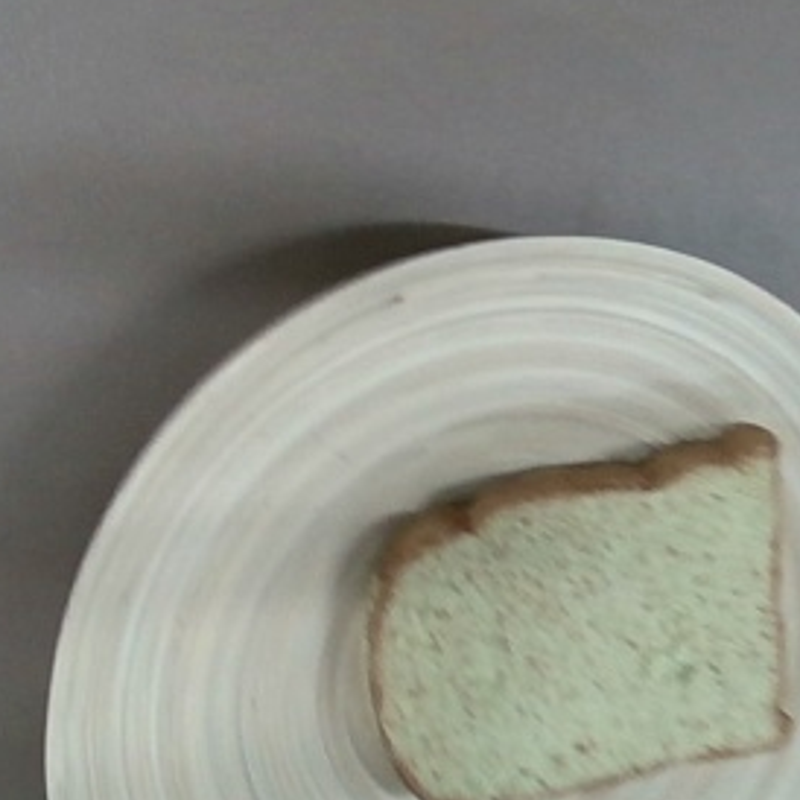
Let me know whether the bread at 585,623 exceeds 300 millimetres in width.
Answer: no
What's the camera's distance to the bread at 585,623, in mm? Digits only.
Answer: 369
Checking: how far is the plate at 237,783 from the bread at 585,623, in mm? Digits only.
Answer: 123
